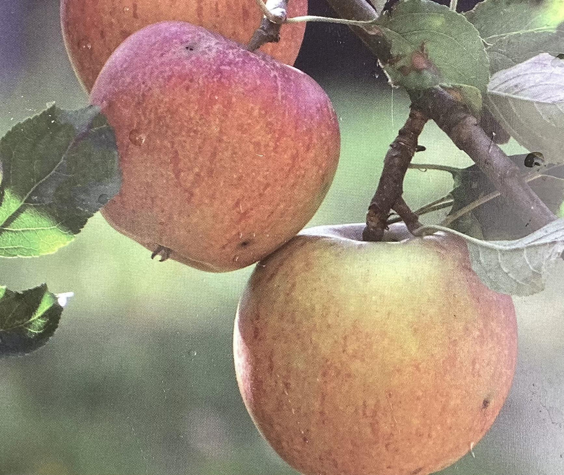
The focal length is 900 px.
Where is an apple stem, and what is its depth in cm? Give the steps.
Position in the image: (395, 180)
Opposite edges: (376, 240), (417, 109)
Size in pixels = √((417 - 376)² + (240 - 109)²) = 137 px
Actual size ≈ 3.9 cm
Depth = focal length × actual size / size in pixels = 900 × 3.9 / 137 = 25.6 cm
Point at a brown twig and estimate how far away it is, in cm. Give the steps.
Position in the image: (486, 155)
Opposite edges: (427, 91), (547, 223)
Size in pixels = √((547 - 427)² + (223 - 91)²) = 178 px
Actual size ≈ 4.8 cm
Depth = focal length × actual size / size in pixels = 900 × 4.8 / 178 = 24.3 cm
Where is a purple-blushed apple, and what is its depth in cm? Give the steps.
Position in the image: (214, 145)
Opposite edges: (127, 39), (290, 237)
Size in pixels = √((290 - 127)² + (237 - 39)²) = 256 px
Actual size ≈ 6.4 cm
Depth = focal length × actual size / size in pixels = 900 × 6.4 / 256 = 22.5 cm
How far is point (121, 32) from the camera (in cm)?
23.5
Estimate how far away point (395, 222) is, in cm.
26.6
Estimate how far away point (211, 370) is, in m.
0.291
